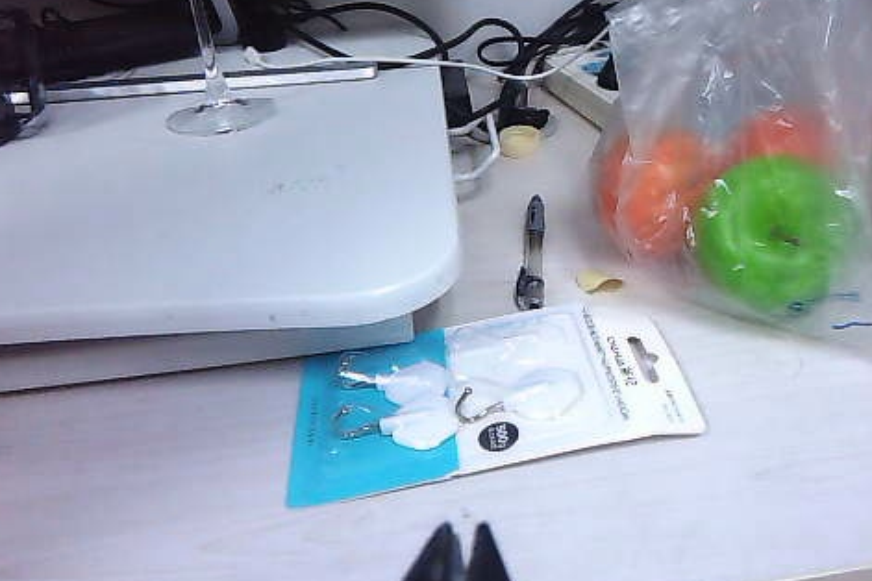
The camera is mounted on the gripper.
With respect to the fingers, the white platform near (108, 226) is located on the left.
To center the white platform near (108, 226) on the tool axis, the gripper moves 22 centimeters left and 16 centimeters down.
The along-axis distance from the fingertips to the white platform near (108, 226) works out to 30 centimeters.
